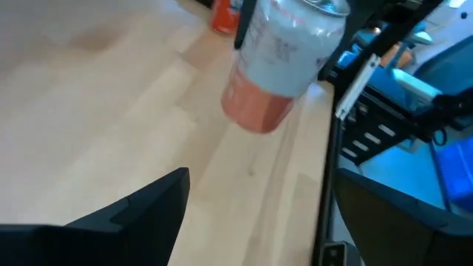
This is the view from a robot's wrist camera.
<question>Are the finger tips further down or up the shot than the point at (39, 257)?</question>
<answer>Up.</answer>
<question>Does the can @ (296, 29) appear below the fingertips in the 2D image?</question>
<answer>No.</answer>
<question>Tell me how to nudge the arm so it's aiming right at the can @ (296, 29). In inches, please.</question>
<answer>Right by 1.0 inches; up by 2.6 inches.</answer>
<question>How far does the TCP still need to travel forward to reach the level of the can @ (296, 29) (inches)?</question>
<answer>2.5 inches.</answer>
